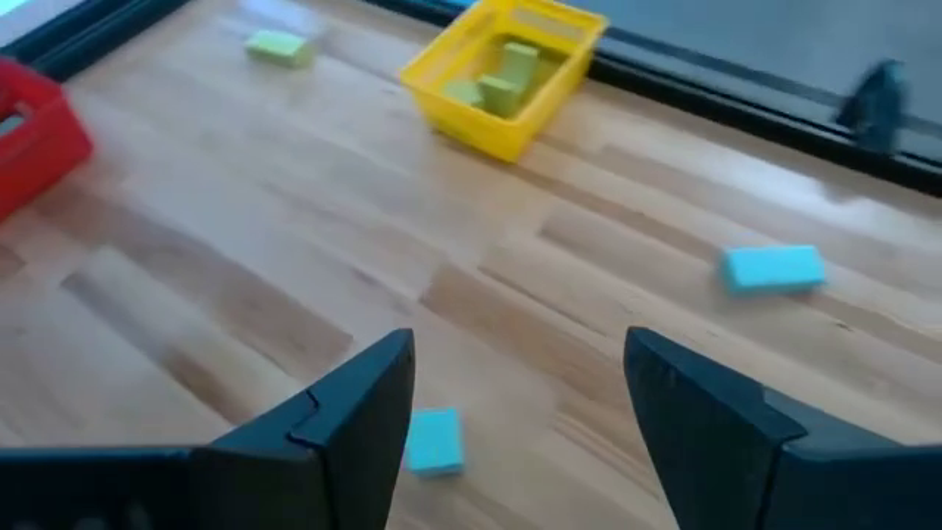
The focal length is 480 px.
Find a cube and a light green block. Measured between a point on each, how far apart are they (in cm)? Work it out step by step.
Cube: at (433, 440), depth ~ 26.8 cm
Light green block: at (283, 49), depth ~ 48.8 cm
Difference across the image ~ 36.5 cm
Depth difference = 48.8 - 26.8 = 22.0 cm
Distance = sqrt(difference across the image**2 + depth difference**2) = sqrt(36.5**2 + 22.0**2) = 42.6 cm
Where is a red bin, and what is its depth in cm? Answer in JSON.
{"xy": [44, 145], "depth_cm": 40.1}
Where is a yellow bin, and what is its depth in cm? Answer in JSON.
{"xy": [545, 22], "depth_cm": 44.6}
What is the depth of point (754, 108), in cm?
41.2
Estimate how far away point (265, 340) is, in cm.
33.6
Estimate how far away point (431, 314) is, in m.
0.34
